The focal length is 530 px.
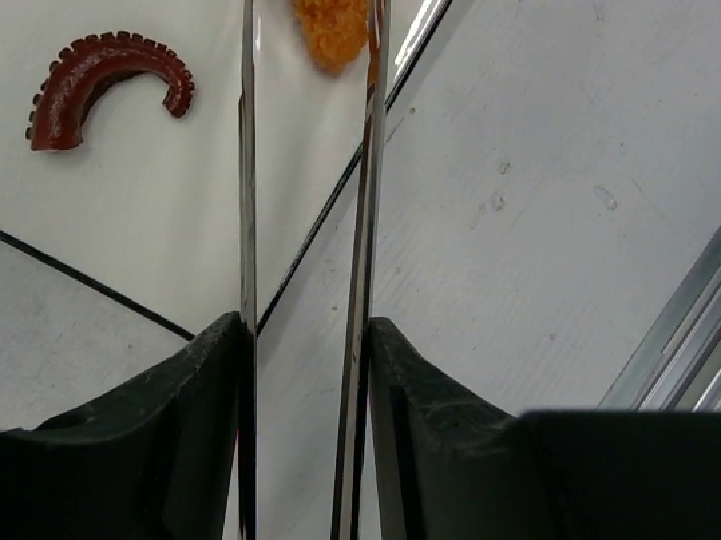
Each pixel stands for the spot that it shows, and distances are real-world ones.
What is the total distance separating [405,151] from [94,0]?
0.134 meters

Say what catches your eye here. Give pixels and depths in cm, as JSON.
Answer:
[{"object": "orange nugget", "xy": [329, 4], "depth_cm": 18.9}, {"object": "dark-red curved sausage", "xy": [102, 78], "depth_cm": 18.1}]

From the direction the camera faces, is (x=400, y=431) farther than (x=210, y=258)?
No

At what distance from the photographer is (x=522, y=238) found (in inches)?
9.52

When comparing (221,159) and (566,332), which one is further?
(566,332)

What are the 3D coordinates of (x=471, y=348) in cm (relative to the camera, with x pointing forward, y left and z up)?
(24.2, -5.0, -3.6)

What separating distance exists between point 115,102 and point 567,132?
0.628ft

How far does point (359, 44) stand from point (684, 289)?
0.194 metres

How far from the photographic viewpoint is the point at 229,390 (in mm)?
123

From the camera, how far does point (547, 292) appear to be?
247mm

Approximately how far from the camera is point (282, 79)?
20.2 centimetres

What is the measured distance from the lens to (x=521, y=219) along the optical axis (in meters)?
0.241

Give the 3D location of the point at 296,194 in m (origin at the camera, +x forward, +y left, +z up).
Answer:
(0.206, 0.025, 0.030)

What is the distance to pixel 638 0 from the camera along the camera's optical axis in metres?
0.241

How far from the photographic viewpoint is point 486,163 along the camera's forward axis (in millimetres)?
234

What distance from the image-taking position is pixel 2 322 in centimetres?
20.0

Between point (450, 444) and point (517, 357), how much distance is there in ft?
0.661

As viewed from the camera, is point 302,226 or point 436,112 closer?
point 302,226
